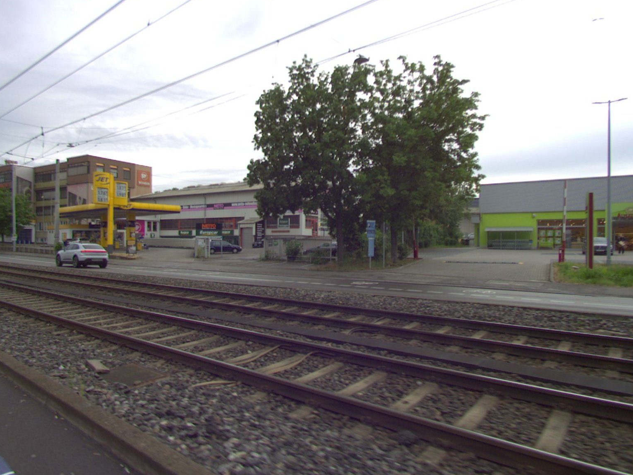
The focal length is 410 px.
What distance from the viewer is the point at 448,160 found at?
25292 mm

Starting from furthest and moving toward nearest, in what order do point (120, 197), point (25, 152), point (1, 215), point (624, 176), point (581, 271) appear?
point (1, 215) → point (624, 176) → point (120, 197) → point (25, 152) → point (581, 271)

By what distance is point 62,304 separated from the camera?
1139 cm

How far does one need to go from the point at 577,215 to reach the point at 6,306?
168 feet

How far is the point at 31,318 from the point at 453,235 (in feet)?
219

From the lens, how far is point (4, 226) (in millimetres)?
60090

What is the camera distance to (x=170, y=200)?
3008 inches

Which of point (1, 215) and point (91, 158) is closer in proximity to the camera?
point (1, 215)

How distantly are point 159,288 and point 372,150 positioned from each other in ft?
45.1

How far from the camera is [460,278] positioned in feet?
62.5

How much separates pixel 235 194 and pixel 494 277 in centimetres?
5506

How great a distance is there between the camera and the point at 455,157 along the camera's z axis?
84.1ft

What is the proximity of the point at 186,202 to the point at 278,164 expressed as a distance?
5579 cm

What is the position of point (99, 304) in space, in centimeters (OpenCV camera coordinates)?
(-561, 168, 1037)

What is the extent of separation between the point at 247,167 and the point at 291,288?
12.3 m

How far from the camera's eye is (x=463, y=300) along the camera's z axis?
36.9 ft

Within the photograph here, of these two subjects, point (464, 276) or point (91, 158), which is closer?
point (464, 276)

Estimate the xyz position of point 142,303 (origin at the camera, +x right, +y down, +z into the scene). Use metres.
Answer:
(-4.74, 1.74, 11.01)

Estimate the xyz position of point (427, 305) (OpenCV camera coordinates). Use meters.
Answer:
(2.51, 1.51, 9.51)

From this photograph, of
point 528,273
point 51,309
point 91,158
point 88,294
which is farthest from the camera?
point 91,158

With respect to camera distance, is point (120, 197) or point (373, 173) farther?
point (120, 197)

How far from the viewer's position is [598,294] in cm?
1375

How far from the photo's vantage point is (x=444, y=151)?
2393 cm
